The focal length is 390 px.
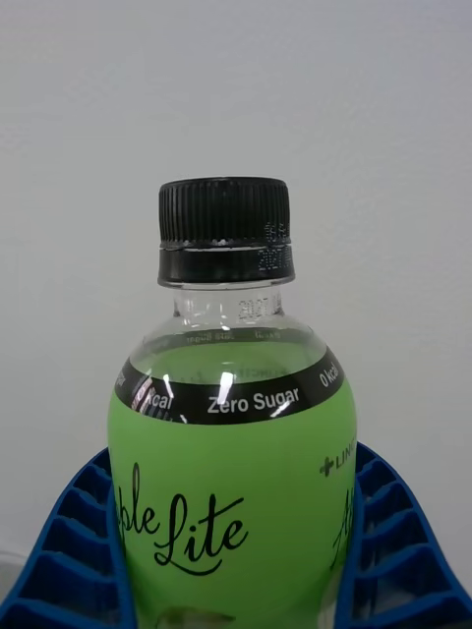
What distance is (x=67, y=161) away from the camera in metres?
0.200

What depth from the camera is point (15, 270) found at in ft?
0.723

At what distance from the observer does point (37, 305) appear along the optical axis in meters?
0.221

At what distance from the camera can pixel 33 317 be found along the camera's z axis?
223 mm

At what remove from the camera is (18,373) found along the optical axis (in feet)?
0.762

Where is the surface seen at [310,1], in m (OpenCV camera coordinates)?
(0.033, -0.138, 0.167)

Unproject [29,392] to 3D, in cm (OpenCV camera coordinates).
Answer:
(-12.5, 4.7, 23.4)

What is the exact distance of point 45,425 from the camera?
0.237 m

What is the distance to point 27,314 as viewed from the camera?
0.223 meters

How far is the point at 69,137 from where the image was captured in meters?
0.197

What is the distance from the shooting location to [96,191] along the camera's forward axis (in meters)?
0.201

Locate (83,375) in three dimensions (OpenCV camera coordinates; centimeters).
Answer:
(-8.9, 3.6, 22.5)
